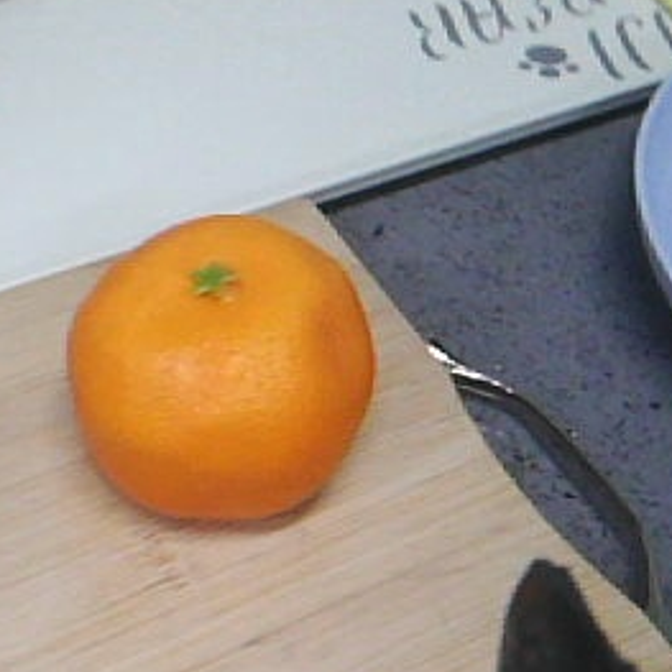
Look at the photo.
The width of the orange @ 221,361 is 7 cm.
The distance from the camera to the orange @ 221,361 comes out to 27 cm.
